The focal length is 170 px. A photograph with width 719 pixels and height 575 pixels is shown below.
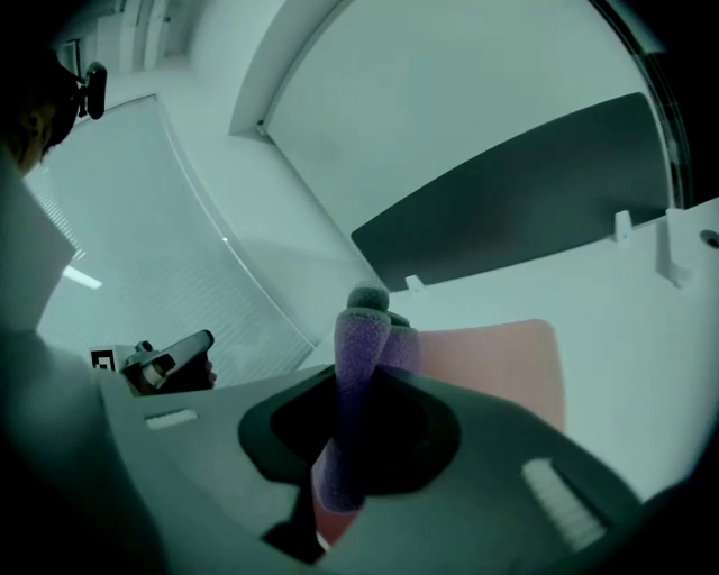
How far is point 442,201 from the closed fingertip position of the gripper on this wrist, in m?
0.358

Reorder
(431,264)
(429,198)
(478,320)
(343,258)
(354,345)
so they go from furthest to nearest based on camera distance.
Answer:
(343,258) > (431,264) > (429,198) > (478,320) > (354,345)

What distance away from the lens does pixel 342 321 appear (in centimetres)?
9.3

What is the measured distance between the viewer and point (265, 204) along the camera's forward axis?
0.618m

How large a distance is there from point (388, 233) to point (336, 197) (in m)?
0.366

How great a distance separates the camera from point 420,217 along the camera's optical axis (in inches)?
14.17

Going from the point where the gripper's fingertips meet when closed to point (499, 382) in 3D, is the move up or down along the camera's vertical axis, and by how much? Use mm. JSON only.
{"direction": "down", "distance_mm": 86}

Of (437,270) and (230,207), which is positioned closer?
(437,270)

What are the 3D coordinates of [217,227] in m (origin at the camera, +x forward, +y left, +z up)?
(0.503, 0.504, 0.201)

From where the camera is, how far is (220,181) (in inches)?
20.06

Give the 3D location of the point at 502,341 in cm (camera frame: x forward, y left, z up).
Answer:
(21.2, -23.4, -9.5)

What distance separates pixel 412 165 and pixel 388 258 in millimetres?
306

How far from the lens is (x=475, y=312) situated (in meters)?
0.293

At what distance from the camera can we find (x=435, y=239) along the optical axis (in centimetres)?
37.4

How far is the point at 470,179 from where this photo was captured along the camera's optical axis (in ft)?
0.845

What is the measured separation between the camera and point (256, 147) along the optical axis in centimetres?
62.9

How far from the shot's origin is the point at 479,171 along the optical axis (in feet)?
0.786

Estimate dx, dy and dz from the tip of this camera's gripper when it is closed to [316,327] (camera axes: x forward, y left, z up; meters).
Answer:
(0.528, 0.145, -0.121)

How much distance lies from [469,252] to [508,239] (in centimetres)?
9.0

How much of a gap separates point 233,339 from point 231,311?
9.4cm

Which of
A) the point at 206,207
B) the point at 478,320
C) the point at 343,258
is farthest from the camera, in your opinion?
the point at 343,258

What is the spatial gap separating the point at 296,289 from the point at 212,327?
1.048 feet

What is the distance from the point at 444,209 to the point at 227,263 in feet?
2.218

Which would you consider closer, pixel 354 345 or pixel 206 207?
pixel 354 345

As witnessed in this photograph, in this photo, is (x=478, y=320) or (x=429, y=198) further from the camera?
(x=429, y=198)

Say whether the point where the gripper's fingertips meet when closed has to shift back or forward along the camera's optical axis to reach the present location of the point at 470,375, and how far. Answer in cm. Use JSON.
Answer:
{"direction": "forward", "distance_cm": 10.7}

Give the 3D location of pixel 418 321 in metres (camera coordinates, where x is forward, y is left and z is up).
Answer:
(0.391, -0.152, -0.095)
